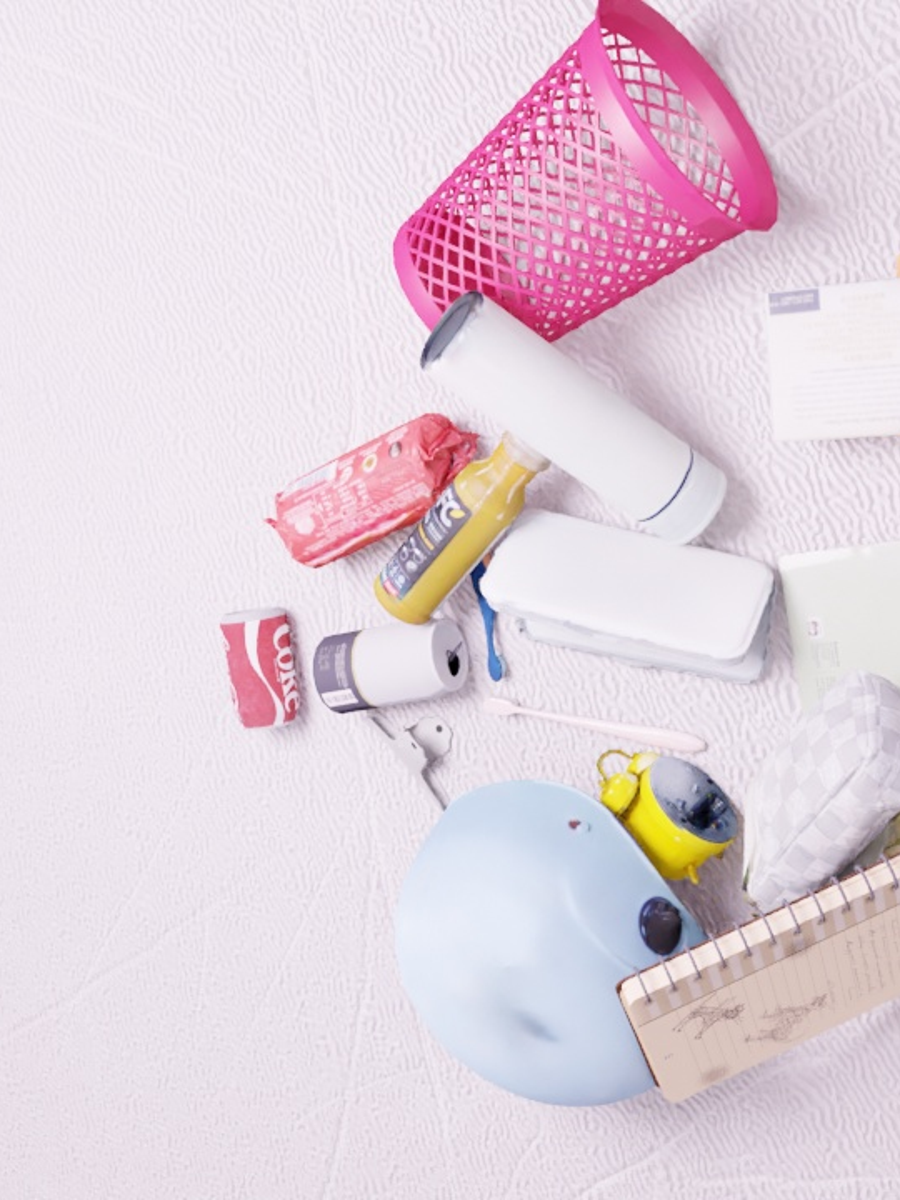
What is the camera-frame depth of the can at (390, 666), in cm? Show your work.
Opposite edges: (313, 677), (468, 654)
True size parallel to the image plane ~ 12.4 cm
Size in pixels = sqrt((468 - 313)**2 + (677 - 654)**2) = 157 px
Focal length ~ 1530 px
Distance = focal length * true size / size in pixels = 1530 * 12.4 / 157 = 120.8 cm
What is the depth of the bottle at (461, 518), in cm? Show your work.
Opposite edges: (526, 446), (388, 613)
True size parallel to the image plane ~ 16.1 cm
Size in pixels = sqrt((526 - 388)**2 + (613 - 446)**2) = 217 px
Distance = focal length * true size / size in pixels = 1530 * 16.1 / 217 = 113.5 cm
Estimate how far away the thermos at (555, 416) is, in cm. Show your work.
Opposite edges: (437, 322), (710, 522)
True size parallel to the image plane ~ 23.4 cm
Size in pixels = sqrt((710 - 437)**2 + (522 - 322)**2) = 338 px
Distance = focal length * true size / size in pixels = 1530 * 23.4 / 338 = 105.9 cm
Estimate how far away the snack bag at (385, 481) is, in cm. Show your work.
Opposite edges: (281, 538), (477, 437)
True size parallel to the image plane ~ 17.1 cm
Size in pixels = sqrt((477 - 281)**2 + (538 - 437)**2) = 220 px
Distance = focal length * true size / size in pixels = 1530 * 17.1 / 220 = 118.9 cm
